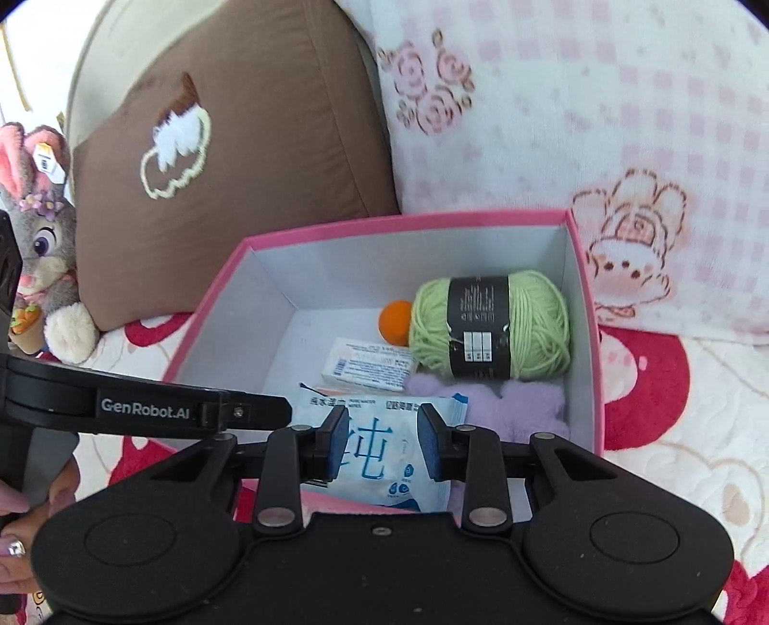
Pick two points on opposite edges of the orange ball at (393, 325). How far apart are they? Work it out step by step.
Actual size ≈ 3.8 cm
Edges: (392, 344), (396, 301)
Apparent size = √((396 − 392)² + (344 − 301)²) = 43 px
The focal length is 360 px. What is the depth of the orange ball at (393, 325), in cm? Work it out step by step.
Distance from the camera = focal length × actual size ÷ apparent size = 360 × 3.8 ÷ 43 = 31.8 cm
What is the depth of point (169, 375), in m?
0.241
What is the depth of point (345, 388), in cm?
29.3
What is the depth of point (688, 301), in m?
0.219
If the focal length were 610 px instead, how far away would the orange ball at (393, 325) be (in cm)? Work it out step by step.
Distance from the camera = focal length × actual size ÷ apparent size = 610 × 3.8 ÷ 43 = 53.9 cm
